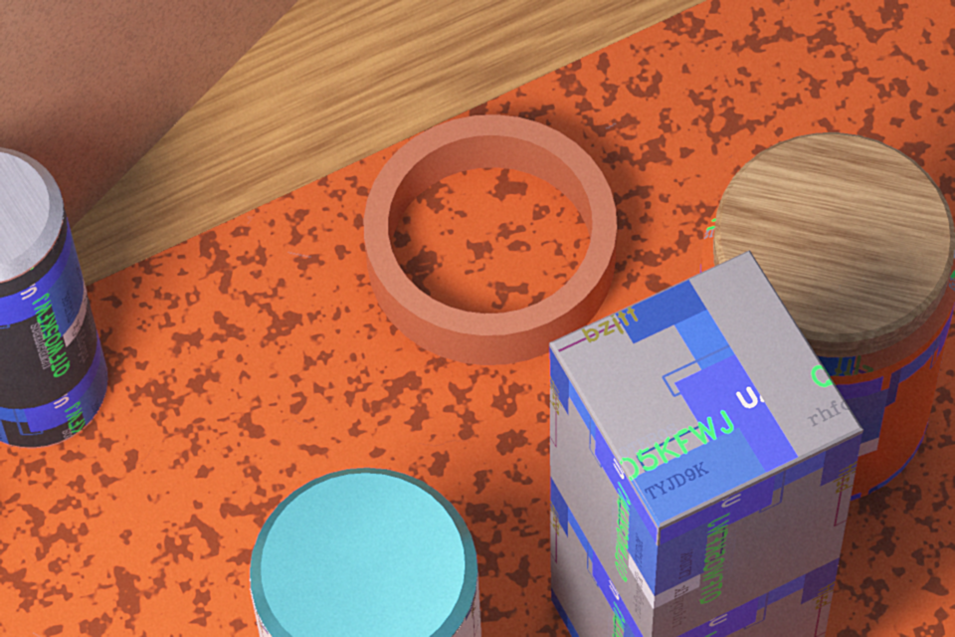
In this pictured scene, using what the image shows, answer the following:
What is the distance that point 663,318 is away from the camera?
1.013 metres

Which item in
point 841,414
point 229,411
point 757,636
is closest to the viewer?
point 841,414

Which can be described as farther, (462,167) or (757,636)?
(462,167)

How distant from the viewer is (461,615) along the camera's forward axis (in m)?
1.070

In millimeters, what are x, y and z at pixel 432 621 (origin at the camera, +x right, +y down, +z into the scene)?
(-14, 97, 1066)

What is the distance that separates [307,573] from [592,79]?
294mm

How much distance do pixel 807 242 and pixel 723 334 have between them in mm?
107

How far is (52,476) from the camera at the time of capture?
121.5 cm

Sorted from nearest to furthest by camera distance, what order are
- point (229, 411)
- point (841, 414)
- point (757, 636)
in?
point (841, 414), point (757, 636), point (229, 411)

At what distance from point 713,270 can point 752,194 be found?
0.100 meters

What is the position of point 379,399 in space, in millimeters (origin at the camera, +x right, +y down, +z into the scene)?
(-36, 30, 1227)

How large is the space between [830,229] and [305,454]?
225mm

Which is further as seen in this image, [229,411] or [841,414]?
[229,411]

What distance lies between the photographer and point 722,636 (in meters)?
1.088

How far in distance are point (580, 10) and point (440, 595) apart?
1.044 feet

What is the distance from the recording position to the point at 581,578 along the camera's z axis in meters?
1.120

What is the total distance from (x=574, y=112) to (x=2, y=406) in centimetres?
25.3

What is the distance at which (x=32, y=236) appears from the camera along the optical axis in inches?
43.63

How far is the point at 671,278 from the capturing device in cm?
124.8

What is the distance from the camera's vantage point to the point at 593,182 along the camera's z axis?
4.069 ft

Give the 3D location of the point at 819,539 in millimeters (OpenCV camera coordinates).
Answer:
(108, 70, 1056)

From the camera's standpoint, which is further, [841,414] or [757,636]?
[757,636]

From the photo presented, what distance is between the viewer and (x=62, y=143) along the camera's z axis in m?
1.216
